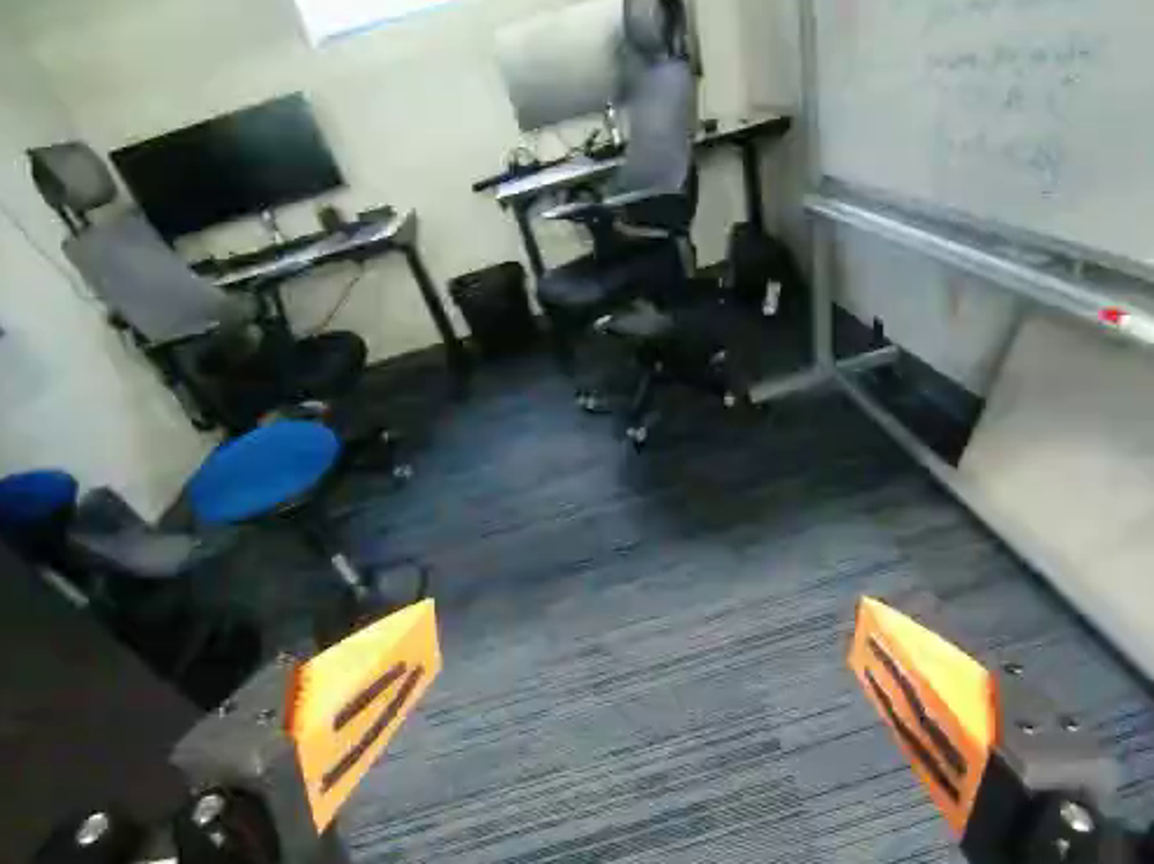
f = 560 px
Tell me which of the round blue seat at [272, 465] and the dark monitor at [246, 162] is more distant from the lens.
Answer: the dark monitor
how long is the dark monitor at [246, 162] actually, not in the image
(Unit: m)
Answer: about 0.817 meters
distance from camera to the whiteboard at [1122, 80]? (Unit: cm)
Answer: about 68.4 centimeters
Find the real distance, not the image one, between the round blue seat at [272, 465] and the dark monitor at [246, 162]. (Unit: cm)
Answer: about 186.1 centimeters
